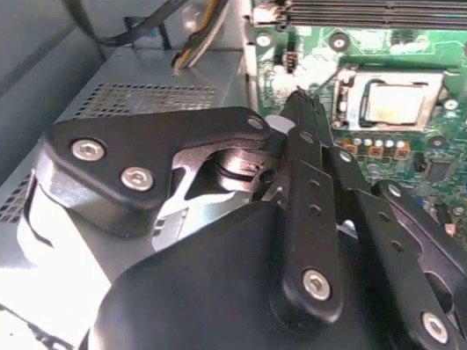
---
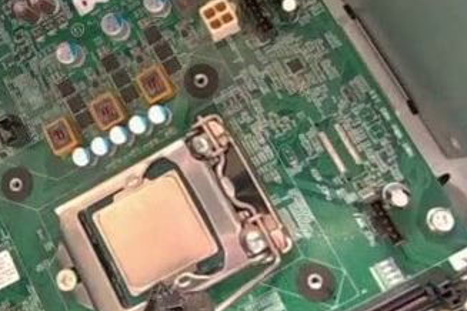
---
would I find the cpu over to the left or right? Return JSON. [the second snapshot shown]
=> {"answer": "left"}
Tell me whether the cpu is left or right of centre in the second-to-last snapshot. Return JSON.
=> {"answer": "right"}
